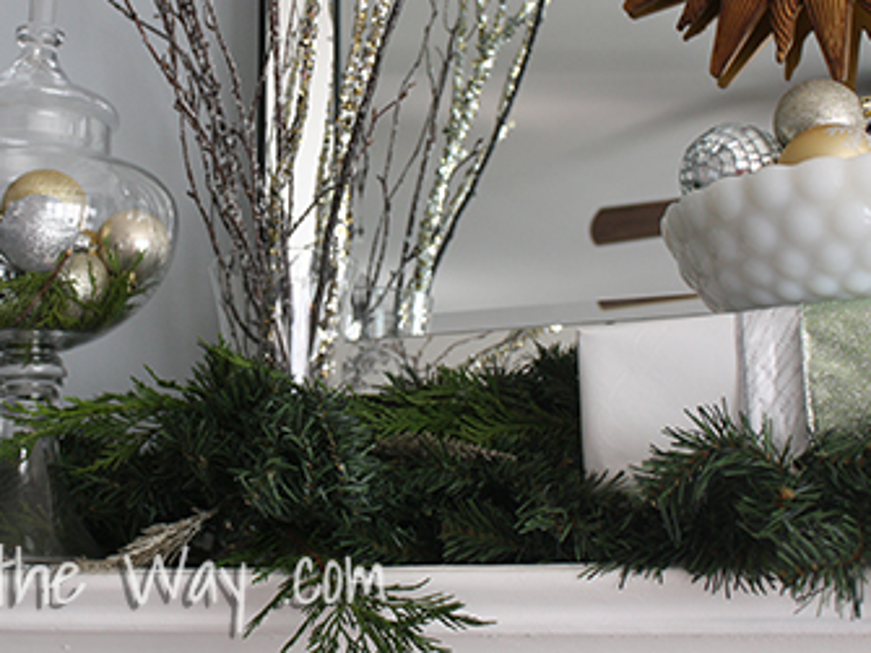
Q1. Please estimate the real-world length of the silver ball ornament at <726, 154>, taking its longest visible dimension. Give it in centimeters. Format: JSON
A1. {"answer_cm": 6.4}

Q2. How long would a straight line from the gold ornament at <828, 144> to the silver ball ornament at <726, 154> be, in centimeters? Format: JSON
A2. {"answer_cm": 7.5}

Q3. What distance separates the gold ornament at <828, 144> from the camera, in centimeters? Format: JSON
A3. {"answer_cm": 102.3}

